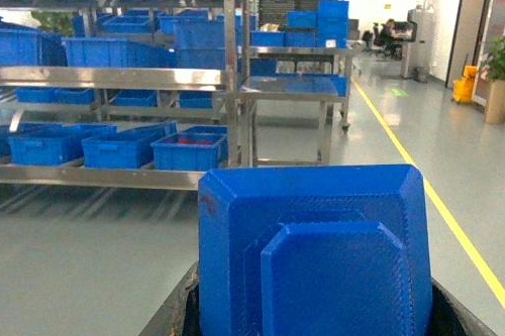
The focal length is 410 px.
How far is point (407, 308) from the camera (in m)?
0.073
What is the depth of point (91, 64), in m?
2.010
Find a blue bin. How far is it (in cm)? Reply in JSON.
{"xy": [25, 46], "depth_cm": 193.6}
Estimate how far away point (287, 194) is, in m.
0.072
